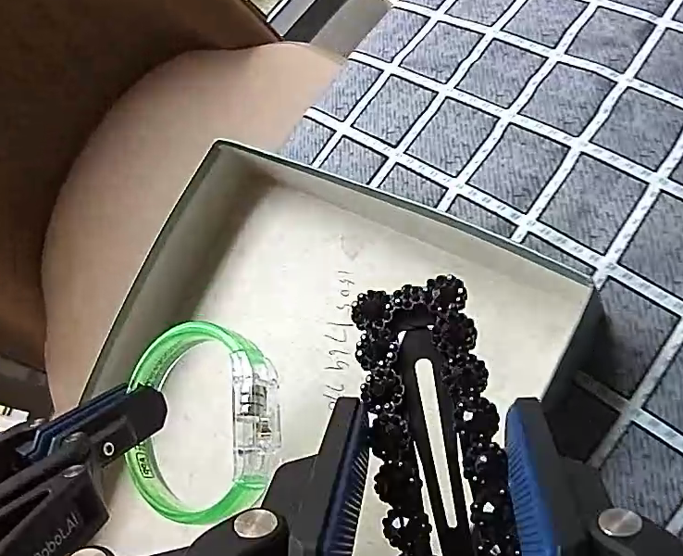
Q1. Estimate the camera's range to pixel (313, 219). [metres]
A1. Around 0.285 m.

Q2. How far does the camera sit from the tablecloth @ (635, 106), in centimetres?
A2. It's roughly 22.1 cm from the lens.

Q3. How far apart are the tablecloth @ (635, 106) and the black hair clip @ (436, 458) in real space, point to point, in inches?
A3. Close to 7.5 in.

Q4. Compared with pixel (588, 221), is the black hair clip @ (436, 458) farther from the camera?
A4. no

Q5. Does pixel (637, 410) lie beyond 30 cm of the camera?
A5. no

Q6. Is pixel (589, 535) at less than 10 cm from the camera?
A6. yes

